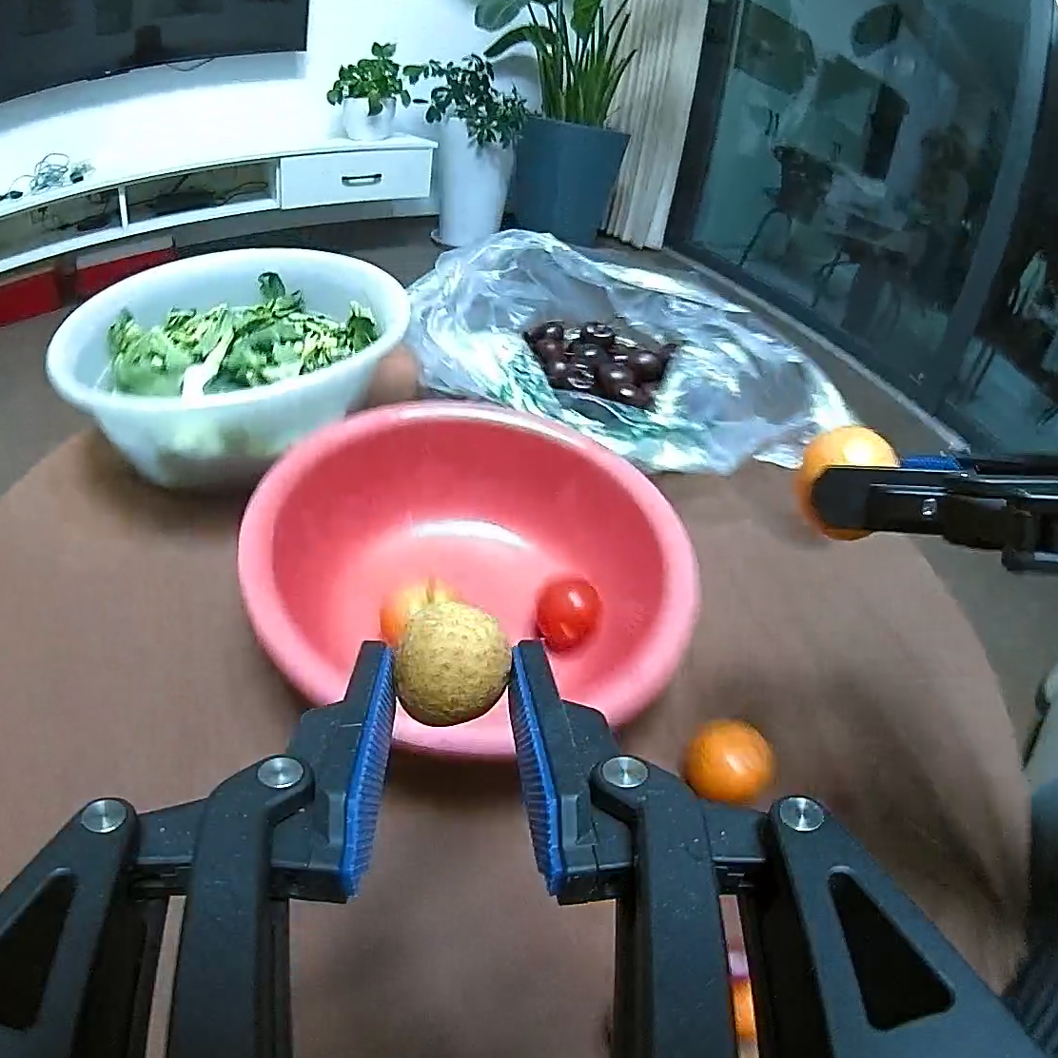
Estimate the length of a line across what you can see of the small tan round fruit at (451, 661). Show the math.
Physical size ≈ 2.7 cm
Opposite edges: (427, 725), (472, 606)
Apparent size = √((472 - 427)² + (725 - 606)²) = 127 px
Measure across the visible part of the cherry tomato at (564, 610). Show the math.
Physical size ≈ 3.2 cm
Opposite edges: (541, 589), (590, 635)
Apparent size = √((590 - 541)² + (635 - 589)²) = 67 px
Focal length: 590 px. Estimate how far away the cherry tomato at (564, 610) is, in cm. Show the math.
Distance from the camera = focal length × physical size / apparent size = 590 × 3.2 / 67 = 28.2 cm
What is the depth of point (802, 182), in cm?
195.0
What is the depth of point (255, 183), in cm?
165.8
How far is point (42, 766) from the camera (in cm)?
19.6
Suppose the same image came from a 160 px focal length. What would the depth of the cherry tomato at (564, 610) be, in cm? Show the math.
Distance from the camera = focal length × physical size / apparent size = 160 × 3.2 / 67 = 7.6 cm
